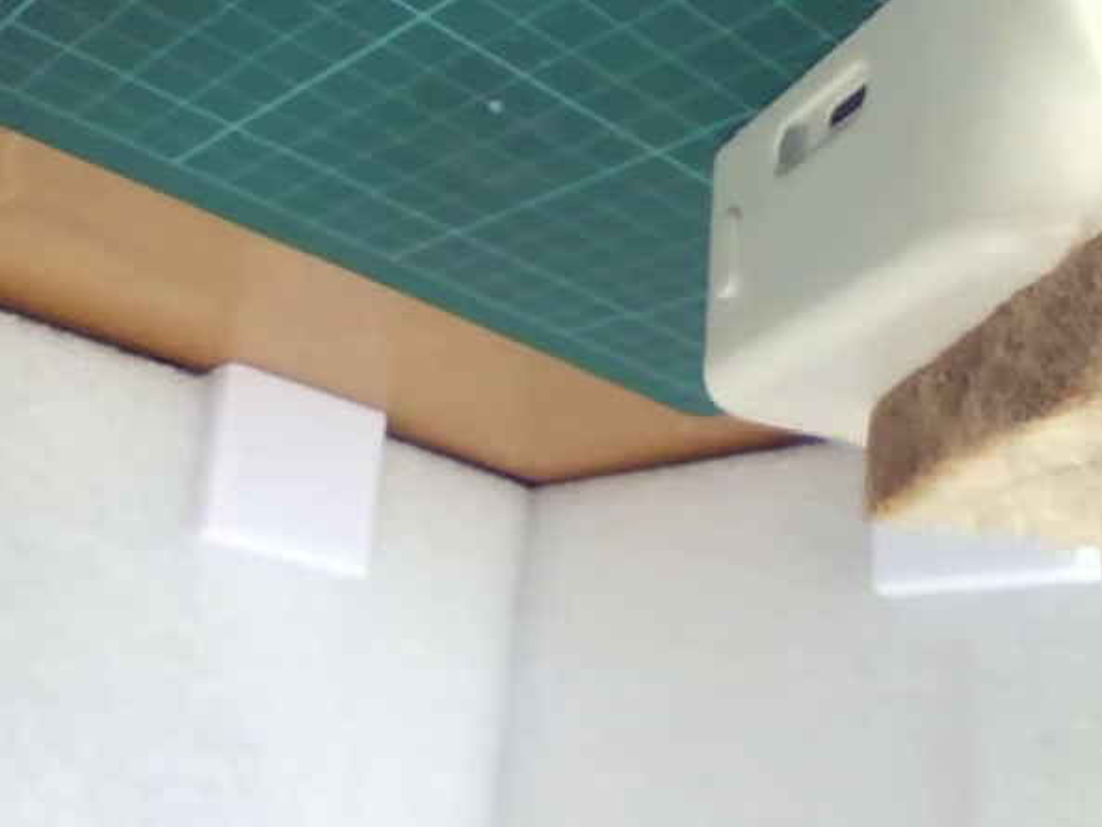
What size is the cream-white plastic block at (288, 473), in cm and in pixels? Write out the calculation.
Actual span: about 6.8 cm
Edges: (278, 560), (300, 383)
Span in the image = sqrt((300 - 278)^2 + (560 - 383)^2) = 178 px
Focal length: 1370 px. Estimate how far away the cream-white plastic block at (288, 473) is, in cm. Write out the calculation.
Depth = focal length * actual span / span in the image = 1370 * 6.8 / 178 = 52.3 cm
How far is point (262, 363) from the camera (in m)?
0.510
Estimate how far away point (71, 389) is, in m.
0.484
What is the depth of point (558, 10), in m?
0.282
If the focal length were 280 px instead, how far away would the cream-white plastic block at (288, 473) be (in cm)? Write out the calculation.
Depth = focal length * actual span / span in the image = 280 * 6.8 / 178 = 10.7 cm
